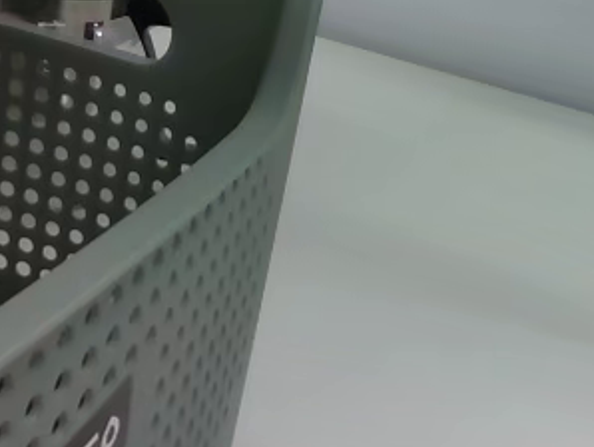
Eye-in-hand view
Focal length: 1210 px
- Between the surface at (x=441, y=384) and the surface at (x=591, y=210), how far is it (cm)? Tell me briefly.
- Between the surface at (x=591, y=210) and the surface at (x=441, y=384), the distance is 24.0 cm.
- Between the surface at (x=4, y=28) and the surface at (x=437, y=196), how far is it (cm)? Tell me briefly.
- Between the surface at (x=437, y=196) and the surface at (x=4, y=28), the distance is 31.6 cm.
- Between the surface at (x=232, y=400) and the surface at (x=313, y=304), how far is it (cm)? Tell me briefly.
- Between the surface at (x=313, y=304) and the surface at (x=232, y=400), the distance is 16.6 cm.
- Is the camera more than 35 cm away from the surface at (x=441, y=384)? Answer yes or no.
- Yes
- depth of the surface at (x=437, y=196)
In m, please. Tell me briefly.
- The range from the camera to the surface at (x=437, y=196) is 0.691 m.
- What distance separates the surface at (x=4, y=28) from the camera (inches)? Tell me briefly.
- The range from the camera to the surface at (x=4, y=28) is 17.3 in.
